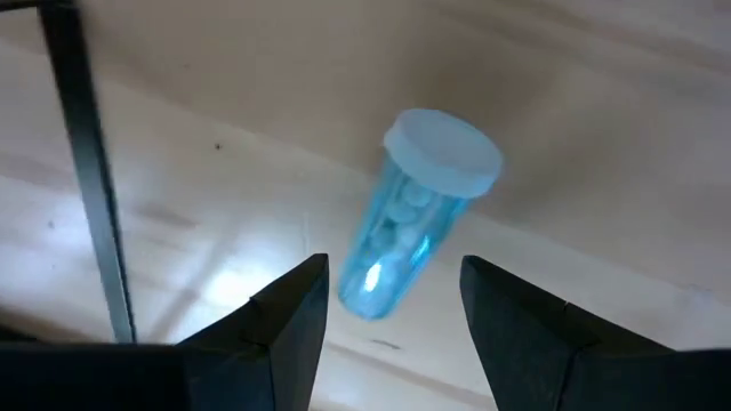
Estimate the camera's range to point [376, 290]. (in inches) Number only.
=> 4.0
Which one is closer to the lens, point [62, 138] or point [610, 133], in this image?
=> point [610, 133]
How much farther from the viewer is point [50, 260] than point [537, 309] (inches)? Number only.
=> 3.6
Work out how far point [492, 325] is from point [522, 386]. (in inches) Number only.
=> 0.6
